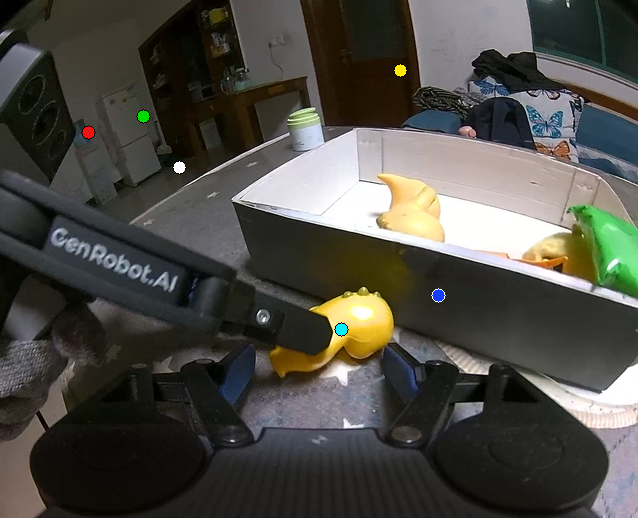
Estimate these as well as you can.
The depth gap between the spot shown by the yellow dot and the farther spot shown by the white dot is 1.83 m.
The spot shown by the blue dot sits 0.14 m from the camera.
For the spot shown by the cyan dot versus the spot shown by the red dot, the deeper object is the spot shown by the red dot.
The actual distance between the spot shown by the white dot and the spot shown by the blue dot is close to 4.24 m.
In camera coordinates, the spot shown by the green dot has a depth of 3.37 m.
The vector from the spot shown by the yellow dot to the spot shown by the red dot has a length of 4.00 m.
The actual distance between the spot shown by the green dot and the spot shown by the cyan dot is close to 4.79 m.
